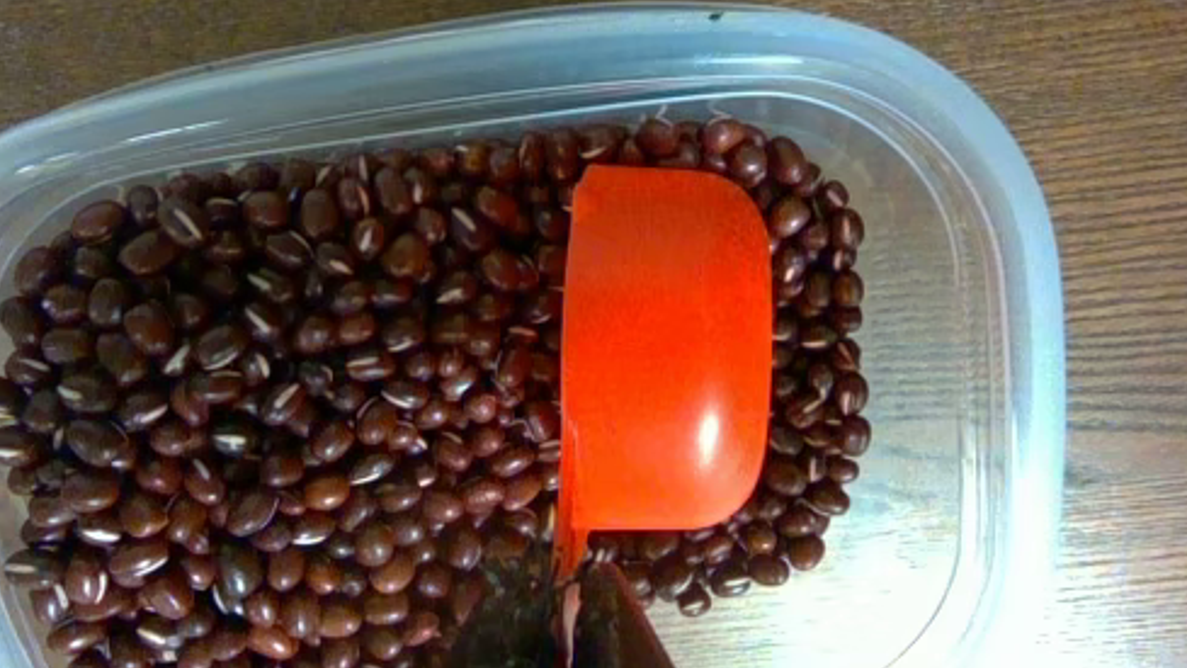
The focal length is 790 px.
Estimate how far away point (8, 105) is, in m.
0.17
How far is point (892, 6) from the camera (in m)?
0.16
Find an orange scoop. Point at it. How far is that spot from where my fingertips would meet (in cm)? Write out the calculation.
Where the fingertips would meet: at (569, 601), depth ≈ 9.5 cm
Orange scoop: at (666, 309), depth ≈ 10.9 cm
Forward = object depth − fingertip depth = 10.9 − 9.5 = 1.4 cm
Right of the fingertips ≈ 1.3 cm
Down from the fingertips ≈ -3.5 cm
Total distance = √(forward² + right² + down²) = √(1.4² + 1.3² + (-3.5)²) = 4.0 cm
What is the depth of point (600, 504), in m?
0.12
